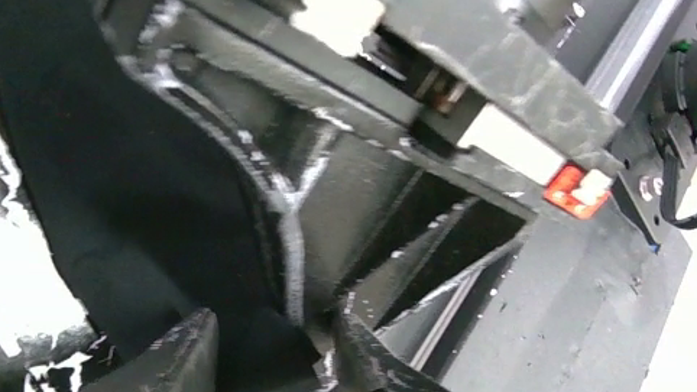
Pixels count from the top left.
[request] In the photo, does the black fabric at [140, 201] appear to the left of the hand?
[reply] yes
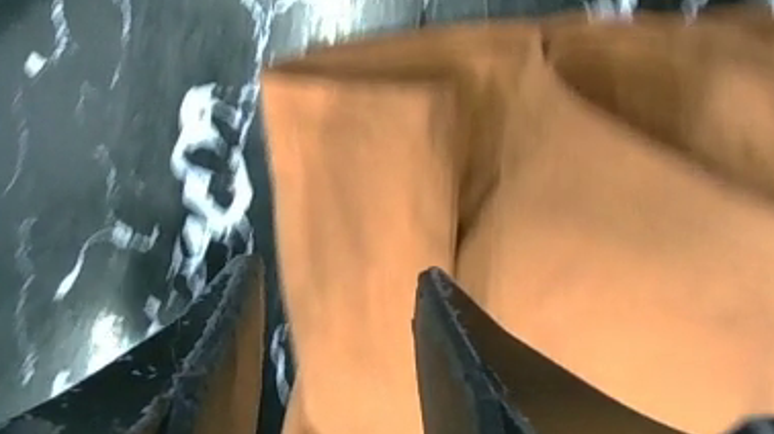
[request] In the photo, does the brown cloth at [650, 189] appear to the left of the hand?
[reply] no
